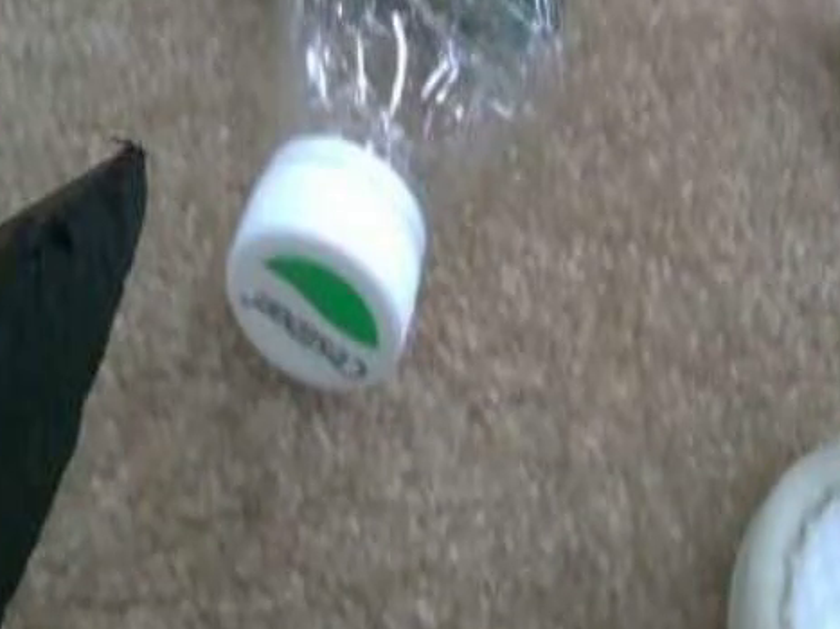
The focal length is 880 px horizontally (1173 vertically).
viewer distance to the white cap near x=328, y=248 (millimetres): 143
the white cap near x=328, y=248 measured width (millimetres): 31
